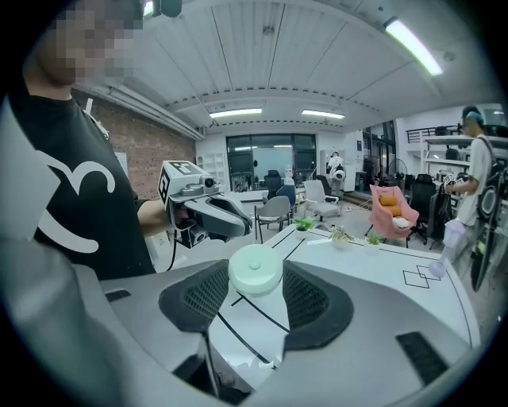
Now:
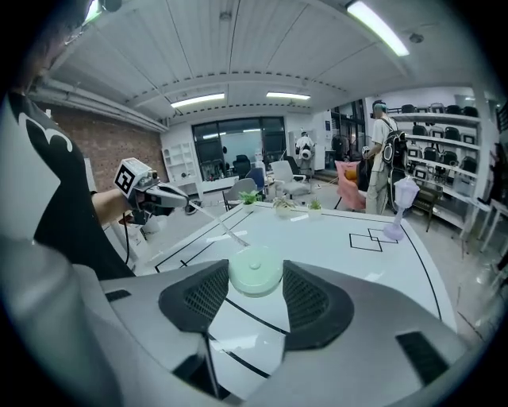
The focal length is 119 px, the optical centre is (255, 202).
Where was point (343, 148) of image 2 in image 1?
[374, 170]
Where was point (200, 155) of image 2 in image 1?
[231, 166]
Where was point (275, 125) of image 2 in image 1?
[307, 142]
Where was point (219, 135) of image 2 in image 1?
[251, 148]
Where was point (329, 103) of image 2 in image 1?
[362, 123]
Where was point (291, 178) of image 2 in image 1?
[323, 199]
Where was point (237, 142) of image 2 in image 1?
[269, 157]
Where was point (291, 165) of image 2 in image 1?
[324, 185]
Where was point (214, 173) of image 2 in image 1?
[241, 184]
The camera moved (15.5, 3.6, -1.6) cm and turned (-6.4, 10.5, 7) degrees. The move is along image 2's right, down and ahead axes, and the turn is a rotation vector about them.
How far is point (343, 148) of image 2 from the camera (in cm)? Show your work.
Same point in image 1: (374, 170)
Lens distortion: too large to triangulate
Estimated depth ~ 474.0 cm
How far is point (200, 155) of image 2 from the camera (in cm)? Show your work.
Same point in image 1: (231, 166)
Lens distortion: too large to triangulate
Estimated depth ~ 405.2 cm
